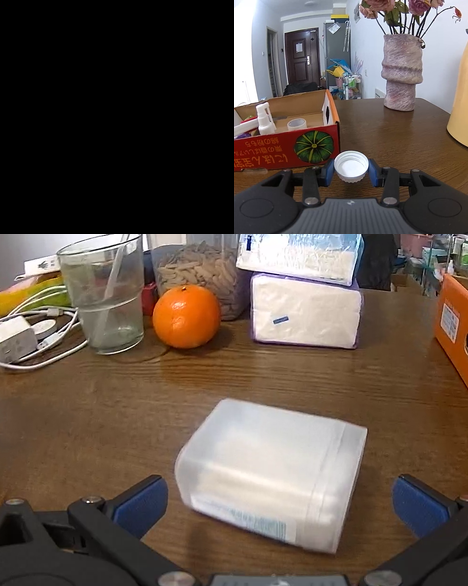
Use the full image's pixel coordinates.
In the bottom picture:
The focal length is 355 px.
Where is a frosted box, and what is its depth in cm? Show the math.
Position in the image: (270, 469)
Edge pixels: (184, 445), (352, 493)
Apparent size = sqrt((352 - 184)^2 + (493 - 445)^2) = 175 px
True size ≈ 8.3 cm
Distance = focal length * true size / apparent size = 355 * 8.3 / 175 = 16.8 cm
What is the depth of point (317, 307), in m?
0.308
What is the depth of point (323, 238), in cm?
27.5
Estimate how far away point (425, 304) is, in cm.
44.1
